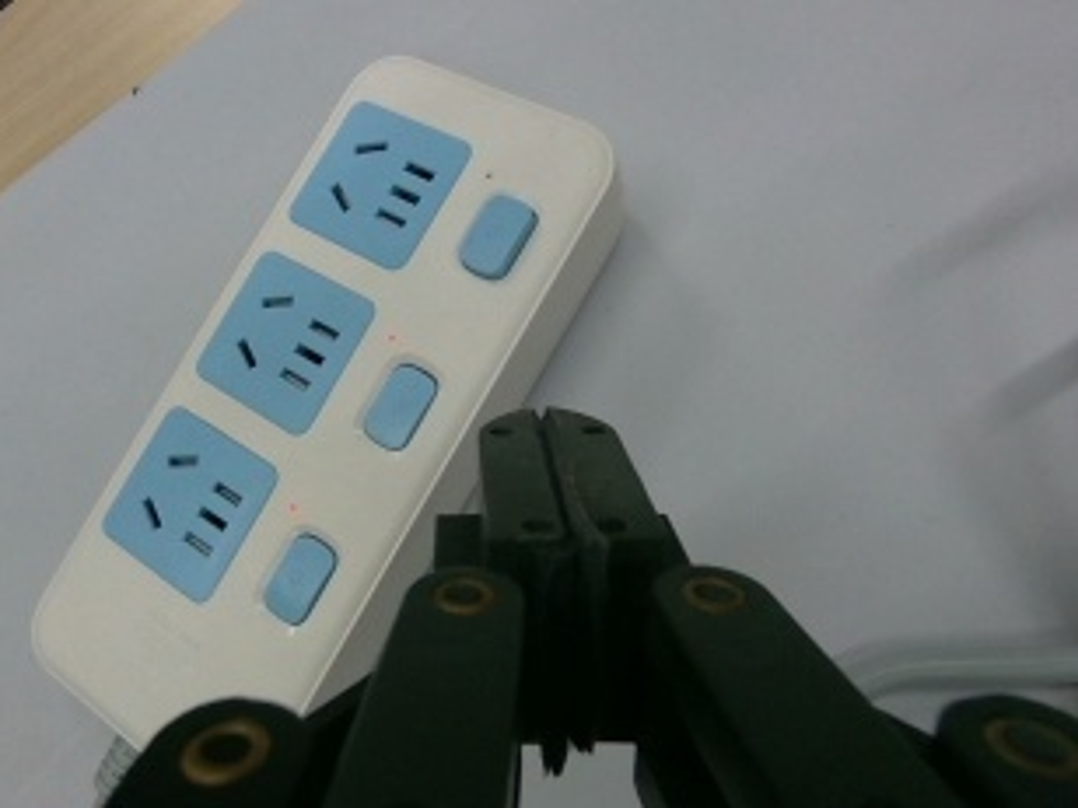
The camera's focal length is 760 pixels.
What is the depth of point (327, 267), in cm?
17.2
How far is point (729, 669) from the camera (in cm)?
6.2
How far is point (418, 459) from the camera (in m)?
0.158
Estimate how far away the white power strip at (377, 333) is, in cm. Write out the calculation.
Actual size: about 16.2 cm
Edges: (141, 743), (514, 98)
Apparent size = sqrt((514 - 141)^2 + (743 - 98)^2) = 745 px
Depth = focal length * actual size / apparent size = 760 * 16.2 / 745 = 16.5 cm
